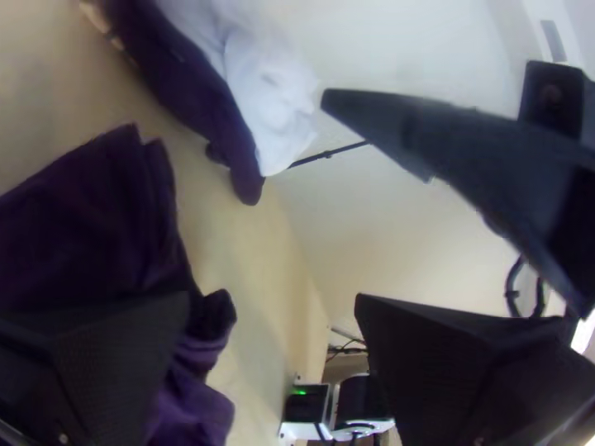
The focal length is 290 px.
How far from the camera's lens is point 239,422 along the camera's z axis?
0.233 meters

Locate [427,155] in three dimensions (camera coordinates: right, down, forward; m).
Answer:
(0.071, -0.036, 0.140)

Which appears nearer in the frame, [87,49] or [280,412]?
[87,49]

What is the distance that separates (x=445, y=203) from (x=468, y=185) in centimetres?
135.1

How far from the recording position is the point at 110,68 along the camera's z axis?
18.3 cm

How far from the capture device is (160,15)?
0.559 ft

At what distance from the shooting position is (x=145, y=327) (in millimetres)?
69

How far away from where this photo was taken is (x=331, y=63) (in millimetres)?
1288

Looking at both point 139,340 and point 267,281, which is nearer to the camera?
point 139,340

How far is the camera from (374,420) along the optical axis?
0.259 metres

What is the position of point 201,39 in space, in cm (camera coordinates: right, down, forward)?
(-8.1, -16.5, 20.4)

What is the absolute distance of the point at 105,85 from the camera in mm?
177

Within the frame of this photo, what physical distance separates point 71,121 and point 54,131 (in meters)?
0.017

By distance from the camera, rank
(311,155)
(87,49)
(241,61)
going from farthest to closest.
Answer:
(311,155), (241,61), (87,49)

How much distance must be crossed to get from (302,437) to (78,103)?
1.473 feet

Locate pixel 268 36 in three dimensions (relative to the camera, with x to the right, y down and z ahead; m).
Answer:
(-0.027, -0.211, 0.272)

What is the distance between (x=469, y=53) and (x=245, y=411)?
1462 mm

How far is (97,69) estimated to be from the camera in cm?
16.9

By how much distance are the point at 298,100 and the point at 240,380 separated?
34.0 cm

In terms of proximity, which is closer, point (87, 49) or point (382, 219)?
point (87, 49)

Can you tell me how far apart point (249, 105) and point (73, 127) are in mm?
168

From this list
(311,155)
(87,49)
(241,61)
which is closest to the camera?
(87,49)

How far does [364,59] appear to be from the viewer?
1.214 metres
